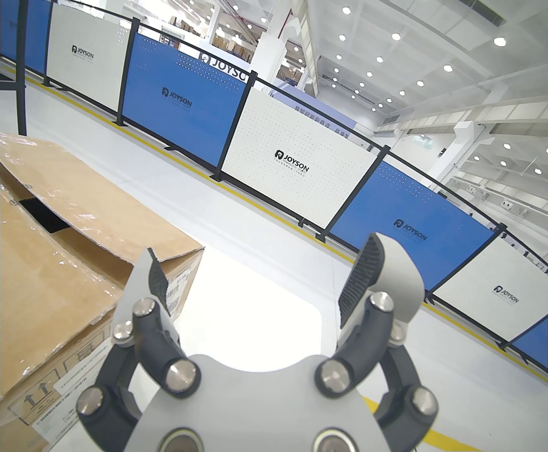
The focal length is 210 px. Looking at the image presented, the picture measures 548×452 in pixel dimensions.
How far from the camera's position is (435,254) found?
2100 millimetres

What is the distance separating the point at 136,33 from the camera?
2.071 meters

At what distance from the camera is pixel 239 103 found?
6.884 feet

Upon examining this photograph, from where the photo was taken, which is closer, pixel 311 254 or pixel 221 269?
pixel 221 269

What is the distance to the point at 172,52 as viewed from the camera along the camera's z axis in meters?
2.063

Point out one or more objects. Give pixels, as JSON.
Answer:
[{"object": "single brown cardboard box", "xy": [63, 266]}]

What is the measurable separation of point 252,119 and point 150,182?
1183 mm

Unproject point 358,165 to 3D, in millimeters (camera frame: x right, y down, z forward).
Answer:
(950, -619, 2035)

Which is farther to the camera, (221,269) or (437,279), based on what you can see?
(437,279)

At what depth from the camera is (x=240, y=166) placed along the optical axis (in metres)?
2.367

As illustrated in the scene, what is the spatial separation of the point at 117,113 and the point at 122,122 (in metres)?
0.114

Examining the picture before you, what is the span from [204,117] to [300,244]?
1716mm

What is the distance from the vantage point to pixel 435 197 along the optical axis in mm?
1921

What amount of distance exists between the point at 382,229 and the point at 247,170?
63.69 inches

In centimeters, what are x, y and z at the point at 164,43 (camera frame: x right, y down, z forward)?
(-102.1, -192.4, 205.1)

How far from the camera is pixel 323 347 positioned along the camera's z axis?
1.240m

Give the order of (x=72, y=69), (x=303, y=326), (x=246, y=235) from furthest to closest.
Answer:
(x=72, y=69), (x=246, y=235), (x=303, y=326)

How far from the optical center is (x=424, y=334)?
1.812 m
